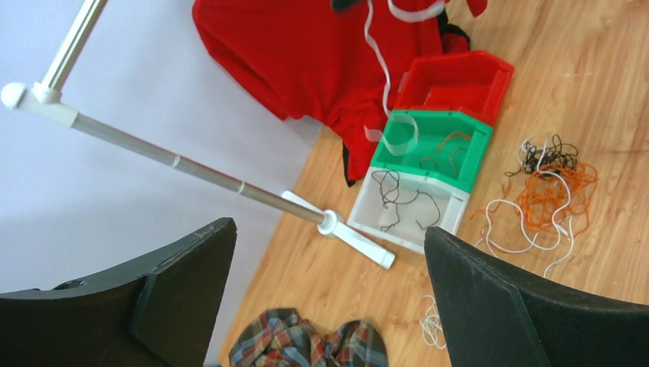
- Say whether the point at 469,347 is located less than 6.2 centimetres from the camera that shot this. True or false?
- false
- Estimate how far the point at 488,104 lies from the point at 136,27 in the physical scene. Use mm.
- 626 millimetres
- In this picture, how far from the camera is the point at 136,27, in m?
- 0.574 metres
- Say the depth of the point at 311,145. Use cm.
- 88.8 centimetres
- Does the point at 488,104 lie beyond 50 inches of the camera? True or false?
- false
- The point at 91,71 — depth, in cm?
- 54.6 centimetres
